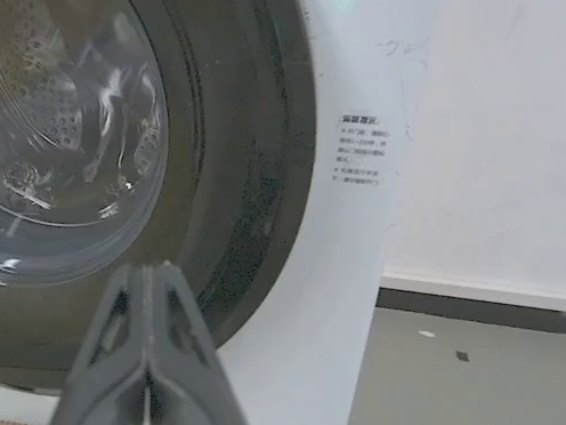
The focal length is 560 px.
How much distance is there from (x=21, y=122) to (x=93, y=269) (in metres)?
0.142

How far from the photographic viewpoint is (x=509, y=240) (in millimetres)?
960

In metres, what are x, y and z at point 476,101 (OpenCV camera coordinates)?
(0.258, -0.152, 0.871)

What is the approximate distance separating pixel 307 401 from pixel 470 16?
1.883 ft

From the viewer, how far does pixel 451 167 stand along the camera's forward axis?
0.916m

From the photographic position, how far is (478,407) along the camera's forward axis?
2.819 feet

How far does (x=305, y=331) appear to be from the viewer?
453mm

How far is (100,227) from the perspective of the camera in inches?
18.44

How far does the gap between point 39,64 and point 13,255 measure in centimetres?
17.4

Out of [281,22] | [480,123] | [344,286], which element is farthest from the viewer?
[480,123]

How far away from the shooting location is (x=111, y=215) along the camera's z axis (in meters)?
0.468

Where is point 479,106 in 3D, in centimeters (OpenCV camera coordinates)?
(26.4, -14.4, 87.4)

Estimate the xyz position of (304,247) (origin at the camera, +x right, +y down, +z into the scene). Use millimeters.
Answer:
(14, 26, 420)

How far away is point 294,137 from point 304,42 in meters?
0.052

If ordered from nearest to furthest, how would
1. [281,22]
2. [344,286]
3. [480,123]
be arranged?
[281,22], [344,286], [480,123]

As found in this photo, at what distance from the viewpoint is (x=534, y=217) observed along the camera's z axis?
941mm

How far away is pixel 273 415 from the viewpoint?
0.496 metres

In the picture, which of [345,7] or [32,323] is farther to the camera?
[32,323]

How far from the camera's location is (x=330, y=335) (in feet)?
1.486

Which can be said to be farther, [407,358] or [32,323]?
[407,358]

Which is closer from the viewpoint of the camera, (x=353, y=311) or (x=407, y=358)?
(x=353, y=311)

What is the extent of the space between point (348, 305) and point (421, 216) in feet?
1.786

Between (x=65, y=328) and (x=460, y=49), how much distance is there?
652 millimetres
